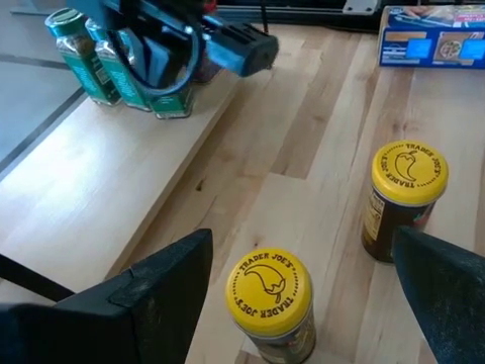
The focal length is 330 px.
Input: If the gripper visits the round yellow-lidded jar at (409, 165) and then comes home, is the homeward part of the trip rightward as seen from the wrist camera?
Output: No.
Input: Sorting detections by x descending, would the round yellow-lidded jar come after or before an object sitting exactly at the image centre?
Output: Before.
